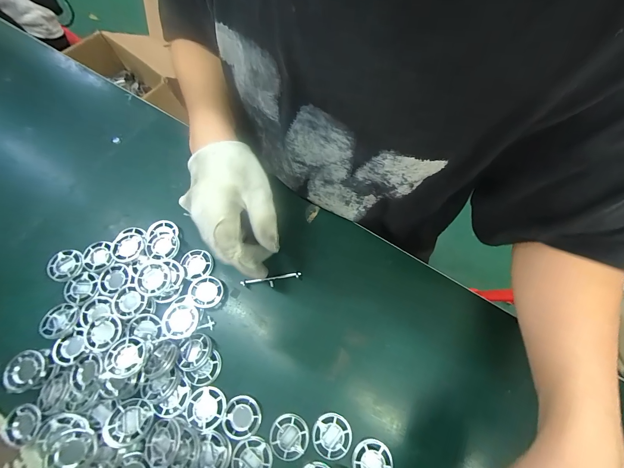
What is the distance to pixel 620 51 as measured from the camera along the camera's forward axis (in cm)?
14.0

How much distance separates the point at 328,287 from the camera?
1.147ft

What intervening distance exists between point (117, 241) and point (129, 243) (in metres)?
0.01

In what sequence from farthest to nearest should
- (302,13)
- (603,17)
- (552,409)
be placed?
(552,409) > (302,13) > (603,17)

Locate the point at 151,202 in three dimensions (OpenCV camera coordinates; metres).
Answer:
(-0.273, -0.053, 0.475)

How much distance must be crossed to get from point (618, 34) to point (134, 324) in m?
0.44

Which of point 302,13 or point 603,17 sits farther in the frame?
point 302,13

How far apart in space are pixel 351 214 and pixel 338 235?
0.105ft

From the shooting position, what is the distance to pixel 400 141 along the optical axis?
0.746 ft

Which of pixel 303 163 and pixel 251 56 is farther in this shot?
pixel 303 163

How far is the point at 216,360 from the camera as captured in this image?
1.015 ft

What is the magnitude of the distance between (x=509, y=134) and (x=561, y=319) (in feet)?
0.59

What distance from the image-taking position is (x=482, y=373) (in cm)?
32.0

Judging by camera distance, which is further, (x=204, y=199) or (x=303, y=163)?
(x=303, y=163)

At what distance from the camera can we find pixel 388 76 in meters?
0.19

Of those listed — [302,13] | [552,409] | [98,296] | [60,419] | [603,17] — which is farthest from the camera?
[98,296]

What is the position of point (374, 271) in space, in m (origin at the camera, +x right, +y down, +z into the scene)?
(0.080, 0.048, 0.356)

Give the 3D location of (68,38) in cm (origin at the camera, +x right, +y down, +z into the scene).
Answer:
(-77.0, -62.0, 88.7)

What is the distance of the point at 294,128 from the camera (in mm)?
278

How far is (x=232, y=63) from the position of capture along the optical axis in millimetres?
267

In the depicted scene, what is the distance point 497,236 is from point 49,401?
0.53 metres

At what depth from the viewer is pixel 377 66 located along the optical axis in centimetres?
18.7

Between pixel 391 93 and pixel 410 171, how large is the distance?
0.254ft
